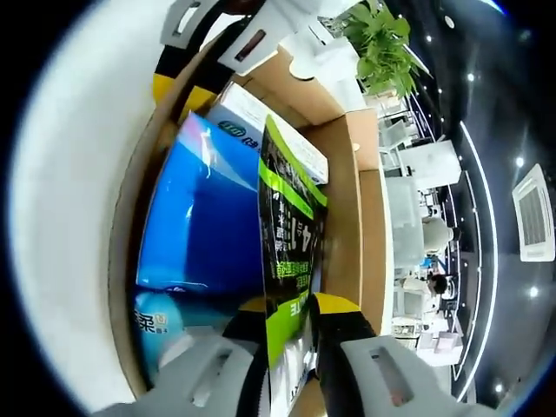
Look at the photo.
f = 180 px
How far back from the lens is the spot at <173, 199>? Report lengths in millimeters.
~75 millimetres
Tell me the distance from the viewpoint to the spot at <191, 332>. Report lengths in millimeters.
~67 millimetres
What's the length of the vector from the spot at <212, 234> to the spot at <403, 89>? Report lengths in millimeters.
~587 millimetres
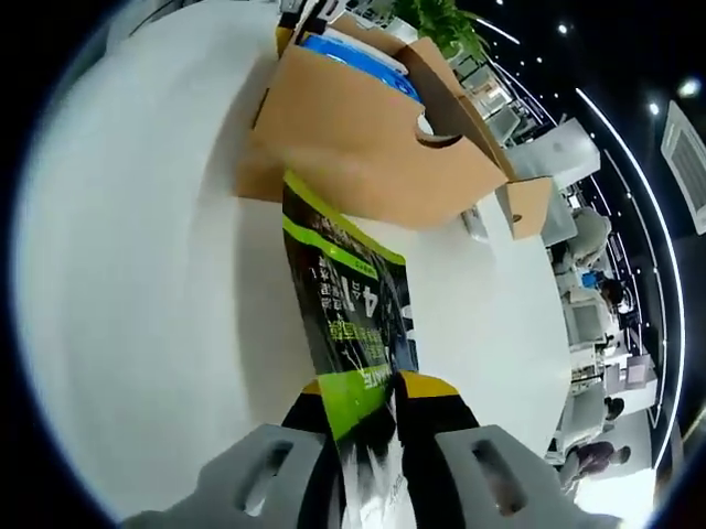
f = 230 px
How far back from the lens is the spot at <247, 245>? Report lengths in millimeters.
~115 millimetres
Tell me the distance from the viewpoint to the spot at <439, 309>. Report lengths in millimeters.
~196 millimetres
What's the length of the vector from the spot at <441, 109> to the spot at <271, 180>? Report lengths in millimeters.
~185 millimetres
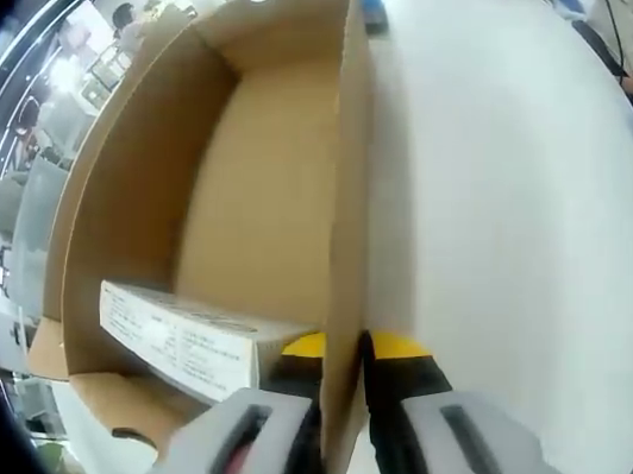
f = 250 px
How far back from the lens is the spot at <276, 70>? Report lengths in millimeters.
~206 millimetres
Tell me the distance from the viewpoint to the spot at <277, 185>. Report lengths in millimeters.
~169 millimetres
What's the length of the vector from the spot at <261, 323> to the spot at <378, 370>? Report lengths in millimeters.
~66 millimetres
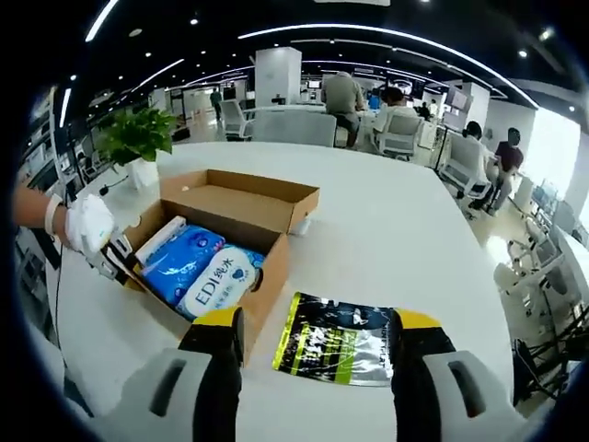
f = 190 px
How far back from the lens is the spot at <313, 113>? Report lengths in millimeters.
~837 millimetres
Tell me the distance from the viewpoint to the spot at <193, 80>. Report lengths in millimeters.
~3701 millimetres
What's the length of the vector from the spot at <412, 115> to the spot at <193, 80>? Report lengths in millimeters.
~5606 millimetres
